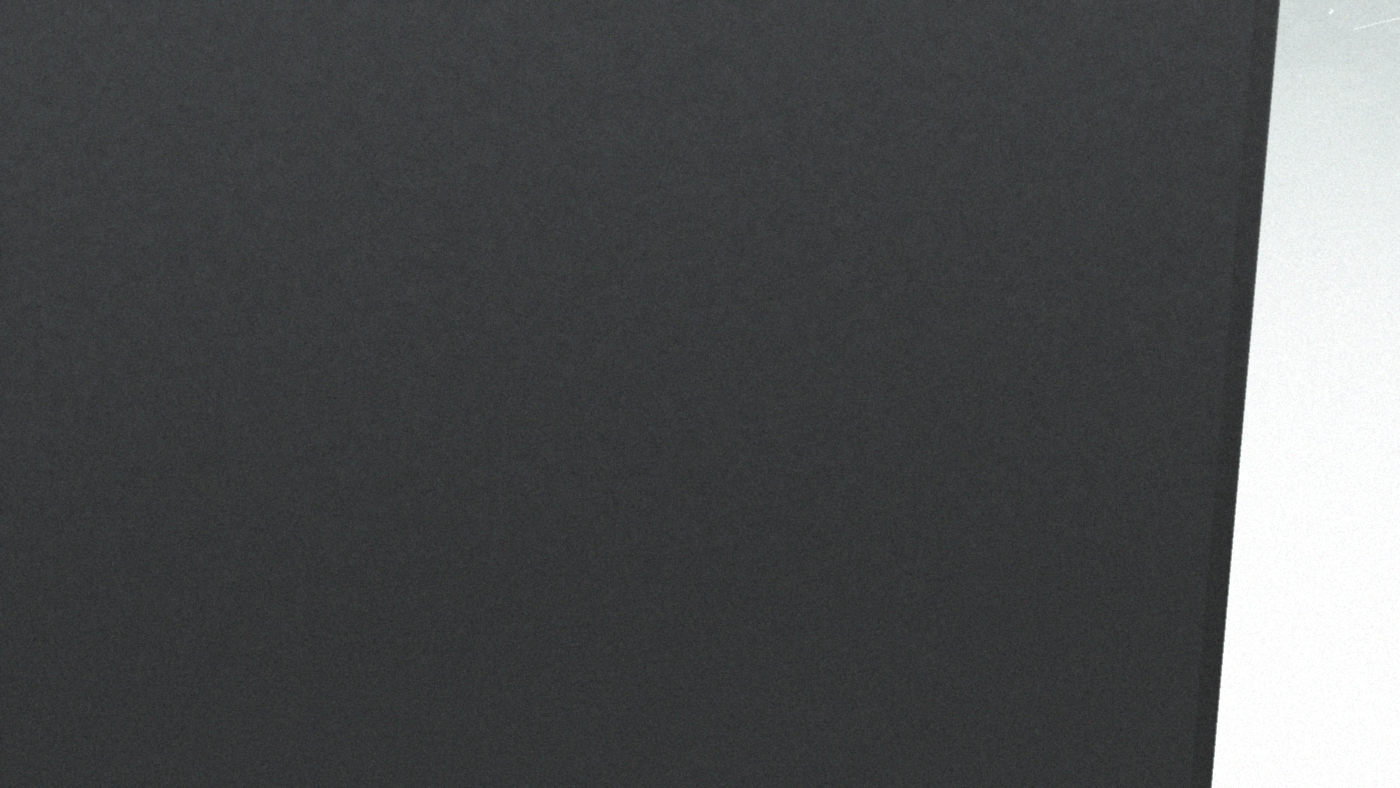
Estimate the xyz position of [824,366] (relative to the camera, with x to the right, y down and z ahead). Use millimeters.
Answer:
(13, -3, 358)

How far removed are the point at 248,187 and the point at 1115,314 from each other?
0.288 feet

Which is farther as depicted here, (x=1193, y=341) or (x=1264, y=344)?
(x=1264, y=344)

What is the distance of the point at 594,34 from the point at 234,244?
0.044m

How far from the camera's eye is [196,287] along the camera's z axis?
0.355 m

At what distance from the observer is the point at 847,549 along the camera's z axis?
37.1 cm

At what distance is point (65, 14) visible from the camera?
0.338 metres

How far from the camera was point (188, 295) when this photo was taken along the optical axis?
356 millimetres

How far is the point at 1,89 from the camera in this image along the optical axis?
0.343 m

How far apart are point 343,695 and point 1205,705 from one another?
9.6 cm

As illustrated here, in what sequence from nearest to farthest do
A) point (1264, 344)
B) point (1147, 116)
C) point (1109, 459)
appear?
point (1147, 116)
point (1109, 459)
point (1264, 344)

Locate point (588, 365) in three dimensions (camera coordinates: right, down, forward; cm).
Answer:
(-1.1, -0.3, 35.9)

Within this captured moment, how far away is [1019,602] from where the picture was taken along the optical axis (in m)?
0.374

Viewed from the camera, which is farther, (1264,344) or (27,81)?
(1264,344)

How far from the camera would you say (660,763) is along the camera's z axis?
15.29 inches

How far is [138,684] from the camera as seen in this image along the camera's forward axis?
1.262 feet

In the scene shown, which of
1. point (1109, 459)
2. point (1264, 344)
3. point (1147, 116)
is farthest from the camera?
point (1264, 344)

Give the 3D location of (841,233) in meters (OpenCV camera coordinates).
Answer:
(0.014, -0.016, 0.349)

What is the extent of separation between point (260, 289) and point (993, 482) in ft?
0.258

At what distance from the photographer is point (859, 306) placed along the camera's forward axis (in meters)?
0.354

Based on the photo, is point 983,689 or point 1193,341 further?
point 983,689

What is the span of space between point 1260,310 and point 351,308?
30.21 inches

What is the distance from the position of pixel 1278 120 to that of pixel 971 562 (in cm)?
84.5
